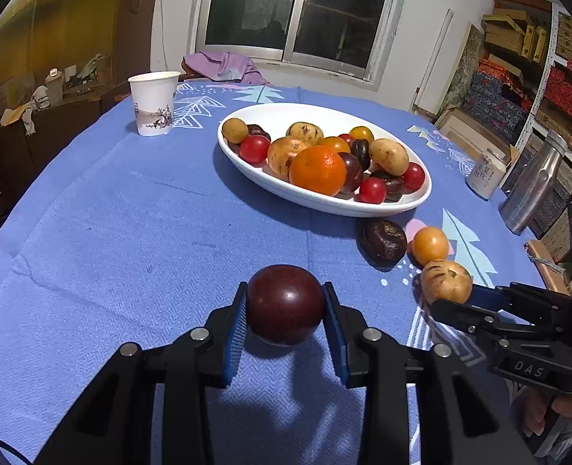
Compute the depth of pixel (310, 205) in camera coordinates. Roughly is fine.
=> 19 cm
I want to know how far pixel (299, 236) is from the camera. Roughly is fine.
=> 19 cm
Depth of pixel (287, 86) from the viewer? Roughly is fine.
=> 121 cm
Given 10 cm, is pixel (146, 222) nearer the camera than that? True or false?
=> False
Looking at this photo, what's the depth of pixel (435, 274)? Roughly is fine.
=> 16 cm
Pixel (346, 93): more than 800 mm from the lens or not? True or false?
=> True
